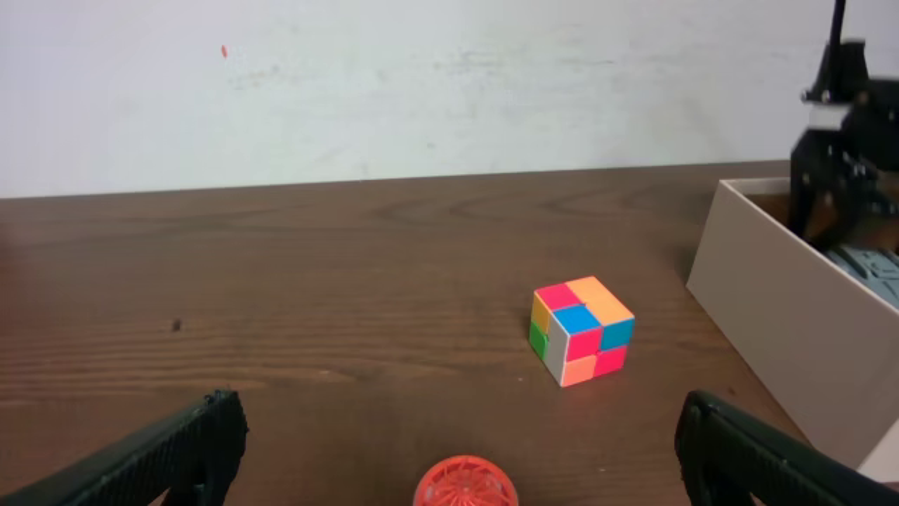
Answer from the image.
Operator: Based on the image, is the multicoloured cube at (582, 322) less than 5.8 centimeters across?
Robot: No
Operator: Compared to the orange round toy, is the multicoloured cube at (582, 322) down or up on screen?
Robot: up
